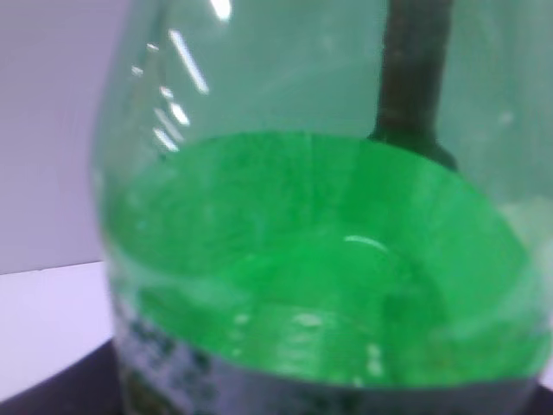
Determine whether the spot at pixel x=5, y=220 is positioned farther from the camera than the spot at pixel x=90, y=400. Yep.
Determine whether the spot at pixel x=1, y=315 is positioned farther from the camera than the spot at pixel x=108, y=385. Yep.
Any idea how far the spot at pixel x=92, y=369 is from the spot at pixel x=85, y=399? 1.2 cm.
